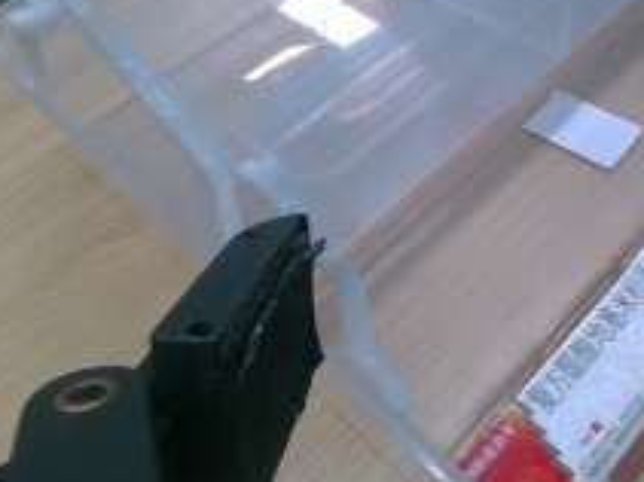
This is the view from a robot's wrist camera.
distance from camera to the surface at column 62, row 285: 335 mm
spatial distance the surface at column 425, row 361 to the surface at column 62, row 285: 179 mm
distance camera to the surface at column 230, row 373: 75 mm
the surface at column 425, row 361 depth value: 263 mm
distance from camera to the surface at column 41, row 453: 66 mm
